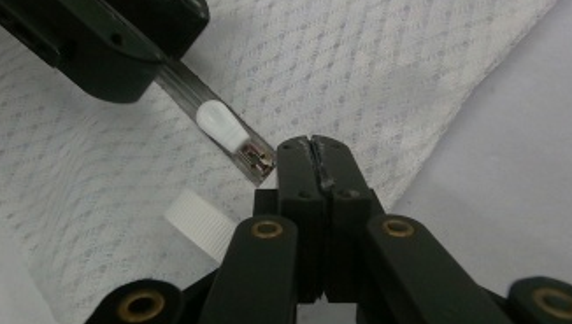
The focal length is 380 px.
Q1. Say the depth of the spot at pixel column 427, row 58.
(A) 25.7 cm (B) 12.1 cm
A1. (B)

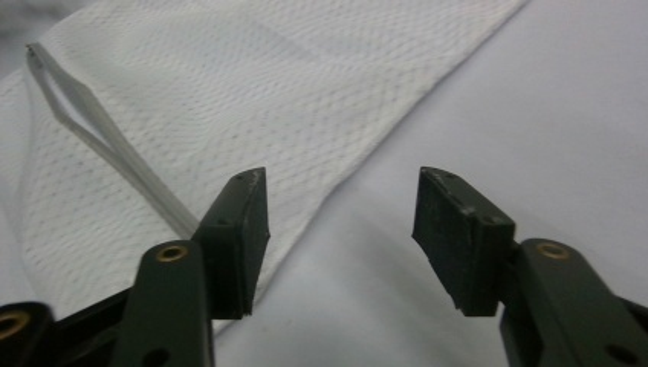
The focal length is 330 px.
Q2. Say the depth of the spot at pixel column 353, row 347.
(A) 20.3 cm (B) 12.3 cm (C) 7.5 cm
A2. (B)

